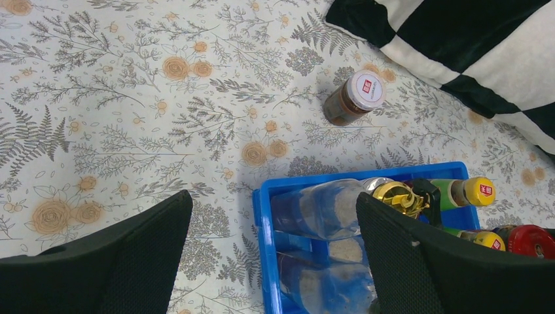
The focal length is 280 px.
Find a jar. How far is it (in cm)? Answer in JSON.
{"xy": [359, 96], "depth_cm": 41.0}
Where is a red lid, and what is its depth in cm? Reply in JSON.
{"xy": [531, 240], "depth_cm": 31.5}
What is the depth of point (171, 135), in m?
0.417
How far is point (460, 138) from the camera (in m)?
0.580
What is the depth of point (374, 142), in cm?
51.6
